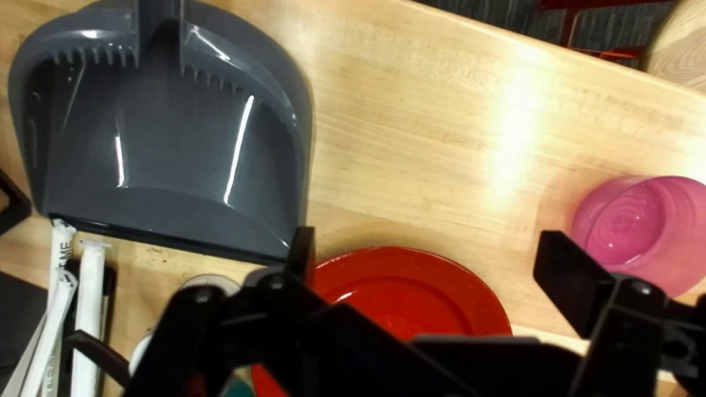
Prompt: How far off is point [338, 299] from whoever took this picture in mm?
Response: About 394 mm.

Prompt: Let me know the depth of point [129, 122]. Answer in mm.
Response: About 335 mm.

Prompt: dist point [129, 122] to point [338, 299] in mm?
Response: About 242 mm.

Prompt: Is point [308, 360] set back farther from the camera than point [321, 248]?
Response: No.

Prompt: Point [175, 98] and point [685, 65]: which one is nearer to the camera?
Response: Point [175, 98].

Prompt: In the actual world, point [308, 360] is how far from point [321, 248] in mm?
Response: About 293 mm.

